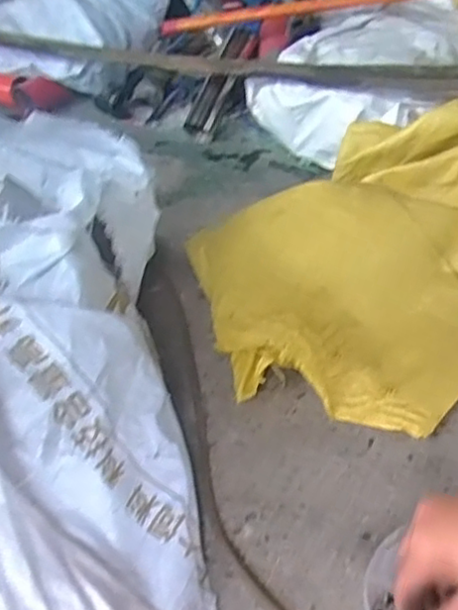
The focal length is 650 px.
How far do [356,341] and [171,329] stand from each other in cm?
24.2

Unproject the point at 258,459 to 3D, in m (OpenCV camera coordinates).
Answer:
(0.031, 0.162, 0.669)

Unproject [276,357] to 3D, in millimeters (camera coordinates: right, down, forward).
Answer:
(49, 55, 665)

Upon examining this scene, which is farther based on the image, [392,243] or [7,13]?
[7,13]

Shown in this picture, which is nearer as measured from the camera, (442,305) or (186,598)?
(186,598)

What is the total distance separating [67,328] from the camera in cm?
58.0

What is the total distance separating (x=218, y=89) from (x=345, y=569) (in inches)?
42.69

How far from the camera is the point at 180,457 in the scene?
24.81 inches

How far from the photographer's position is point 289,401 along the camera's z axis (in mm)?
725

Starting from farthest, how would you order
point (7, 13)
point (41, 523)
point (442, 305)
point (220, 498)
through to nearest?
point (7, 13) > point (442, 305) > point (220, 498) > point (41, 523)

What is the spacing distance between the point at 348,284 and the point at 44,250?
1.220ft

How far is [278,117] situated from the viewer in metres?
1.169

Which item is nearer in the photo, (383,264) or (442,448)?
(442,448)

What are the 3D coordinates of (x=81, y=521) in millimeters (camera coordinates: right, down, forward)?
(-126, 186, 557)

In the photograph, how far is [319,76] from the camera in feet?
3.522

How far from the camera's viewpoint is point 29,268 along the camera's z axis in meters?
0.610

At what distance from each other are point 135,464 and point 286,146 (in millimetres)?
780

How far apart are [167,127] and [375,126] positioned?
564mm

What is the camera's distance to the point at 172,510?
585 millimetres

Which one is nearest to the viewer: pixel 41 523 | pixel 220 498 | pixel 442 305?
pixel 41 523

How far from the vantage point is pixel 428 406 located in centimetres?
66.6

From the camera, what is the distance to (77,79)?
1470mm

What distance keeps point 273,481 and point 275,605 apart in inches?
5.21
